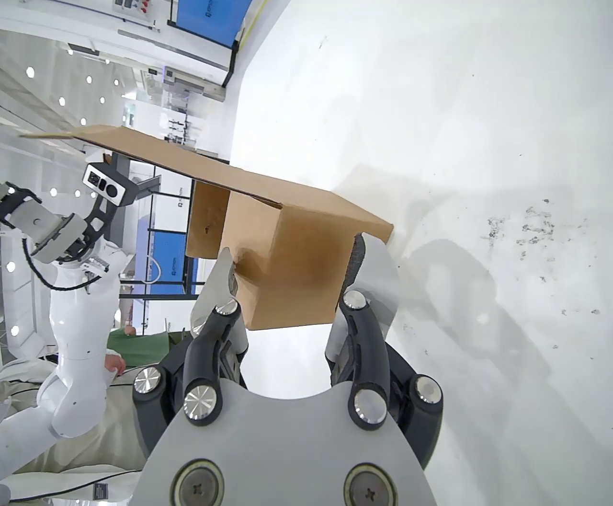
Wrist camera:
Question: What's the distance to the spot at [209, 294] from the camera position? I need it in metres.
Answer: around 0.101 m

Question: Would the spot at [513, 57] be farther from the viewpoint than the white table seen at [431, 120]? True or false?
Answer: false

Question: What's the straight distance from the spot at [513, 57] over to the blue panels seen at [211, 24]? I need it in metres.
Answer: around 4.142 m

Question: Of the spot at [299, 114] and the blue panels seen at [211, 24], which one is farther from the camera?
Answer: the blue panels seen at [211, 24]

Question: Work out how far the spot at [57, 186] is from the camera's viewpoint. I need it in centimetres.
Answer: around 384.3 cm

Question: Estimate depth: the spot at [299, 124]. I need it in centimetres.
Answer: around 26.8 cm

